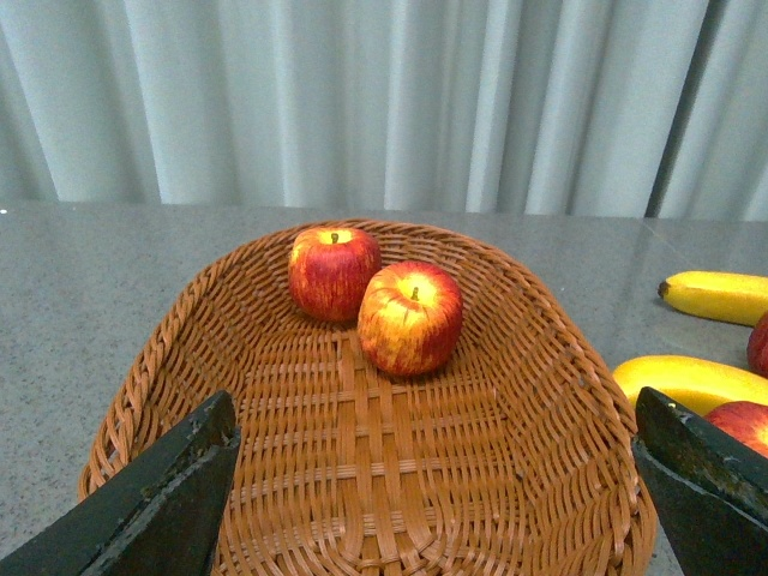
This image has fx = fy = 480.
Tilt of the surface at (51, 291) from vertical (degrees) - 90 deg
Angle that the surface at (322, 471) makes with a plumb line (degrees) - 89 deg
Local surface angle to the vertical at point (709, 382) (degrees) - 74 deg
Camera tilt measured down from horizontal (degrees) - 28 deg
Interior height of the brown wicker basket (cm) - 5.4 cm
